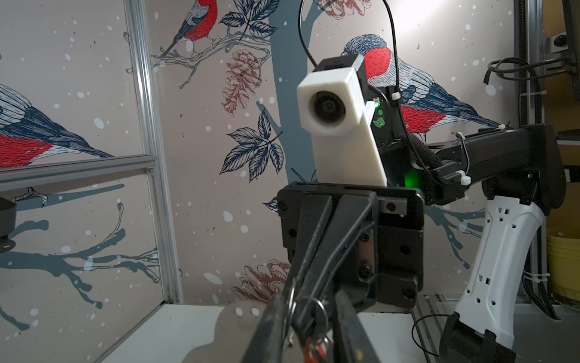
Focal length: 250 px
viewer distance to the spot at pixel (x=233, y=174) (cm): 76
viewer distance to the spot at pixel (x=287, y=350) (cm): 11
viewer distance to the spot at pixel (x=17, y=100) (cm): 53
viewer distance to the spot at pixel (x=61, y=186) (cm): 60
viewer distance to the spot at pixel (x=269, y=177) (cm): 73
viewer distance to the spot at pixel (x=503, y=283) (cm): 35
